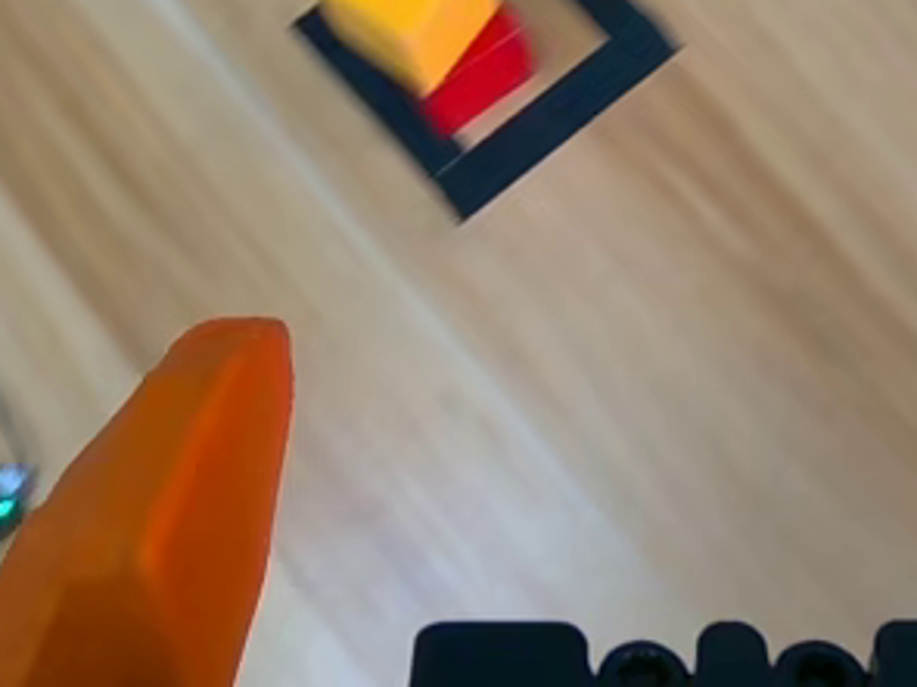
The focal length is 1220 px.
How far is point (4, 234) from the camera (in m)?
0.44
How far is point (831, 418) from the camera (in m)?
0.41
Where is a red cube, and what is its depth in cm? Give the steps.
Position in the image: (486, 76)
Edge pixels: (434, 123), (524, 33)
Span in pixels = √((524 − 434)² + (123 − 33)²) = 127 px
Actual span ≈ 4.5 cm
Depth = focal length × actual span / span in pixels = 1220 × 4.5 / 127 = 43.2 cm
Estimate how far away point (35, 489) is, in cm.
41.7
